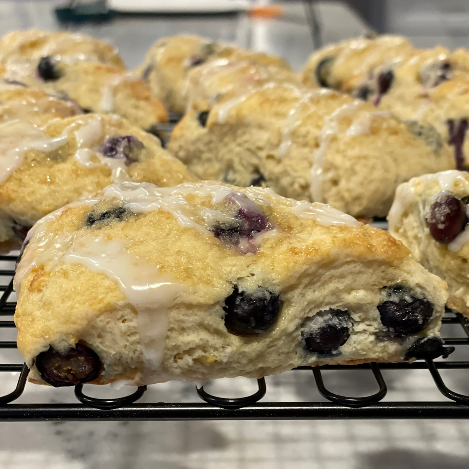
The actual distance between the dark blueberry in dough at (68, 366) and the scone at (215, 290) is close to 3.5 cm.
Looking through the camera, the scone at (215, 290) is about 15.7 cm away.
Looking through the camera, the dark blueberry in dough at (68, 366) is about 15.7 cm away.
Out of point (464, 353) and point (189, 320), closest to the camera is point (189, 320).
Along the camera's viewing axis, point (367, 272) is 16.6 cm out.
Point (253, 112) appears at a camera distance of 23.5 cm.
